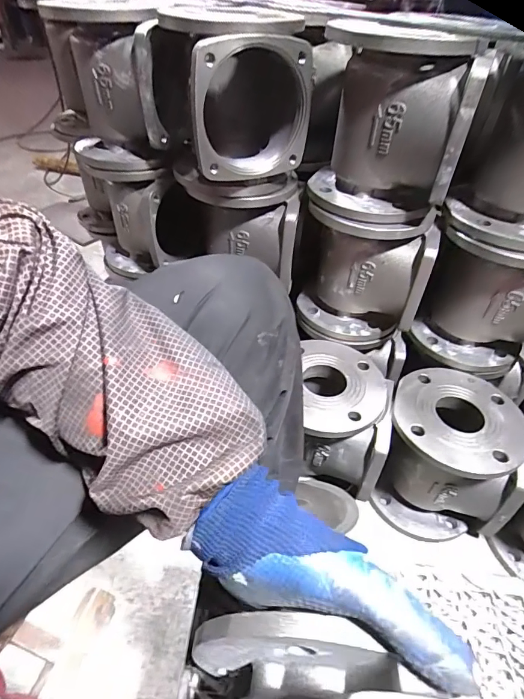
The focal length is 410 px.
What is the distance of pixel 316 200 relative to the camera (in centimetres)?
55.4

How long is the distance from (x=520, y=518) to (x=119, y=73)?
2.722 feet

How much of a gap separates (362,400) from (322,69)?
49.1 centimetres

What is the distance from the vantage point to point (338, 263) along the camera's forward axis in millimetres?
630

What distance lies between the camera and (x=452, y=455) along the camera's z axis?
522 millimetres

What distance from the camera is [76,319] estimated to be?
0.234 metres

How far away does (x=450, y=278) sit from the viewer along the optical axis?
0.649 metres

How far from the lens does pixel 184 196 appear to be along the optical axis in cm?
60.7

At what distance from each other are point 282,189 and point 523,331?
0.394 metres

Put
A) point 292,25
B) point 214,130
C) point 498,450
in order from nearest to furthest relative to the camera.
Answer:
point 292,25 → point 498,450 → point 214,130

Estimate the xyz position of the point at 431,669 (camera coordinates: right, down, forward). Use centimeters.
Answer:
(8.1, 15.3, 19.8)

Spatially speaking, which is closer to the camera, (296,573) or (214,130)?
(296,573)

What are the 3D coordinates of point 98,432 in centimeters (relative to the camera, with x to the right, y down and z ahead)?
(-9.3, 4.7, 23.4)

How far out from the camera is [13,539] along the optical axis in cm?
25.6

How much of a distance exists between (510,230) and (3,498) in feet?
1.913

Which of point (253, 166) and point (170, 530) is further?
point (253, 166)

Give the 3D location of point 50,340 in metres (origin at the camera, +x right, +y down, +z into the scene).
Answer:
(-0.116, -0.005, 0.227)

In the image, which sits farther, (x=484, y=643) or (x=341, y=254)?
(x=341, y=254)

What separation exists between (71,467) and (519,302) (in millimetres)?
562

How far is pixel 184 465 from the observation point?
0.233 meters

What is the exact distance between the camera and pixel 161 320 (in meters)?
0.267

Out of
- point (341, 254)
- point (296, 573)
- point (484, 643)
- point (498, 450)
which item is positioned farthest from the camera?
point (341, 254)
